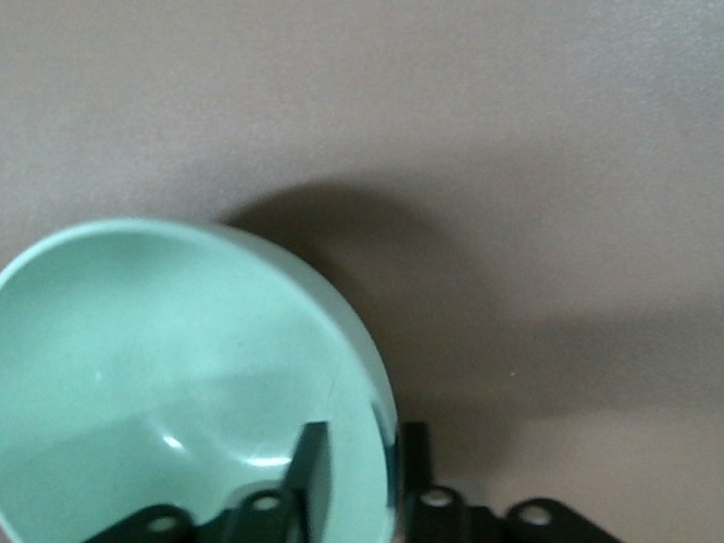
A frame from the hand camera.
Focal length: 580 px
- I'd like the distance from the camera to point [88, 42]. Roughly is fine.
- 21 cm
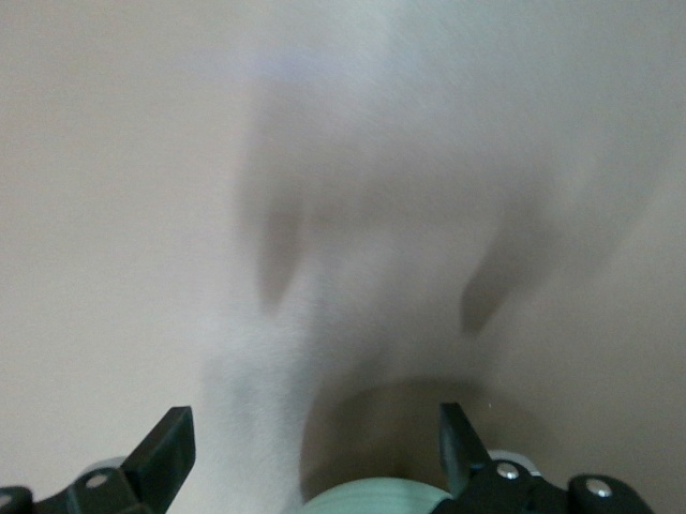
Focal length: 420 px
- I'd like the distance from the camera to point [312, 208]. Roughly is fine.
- 18 cm
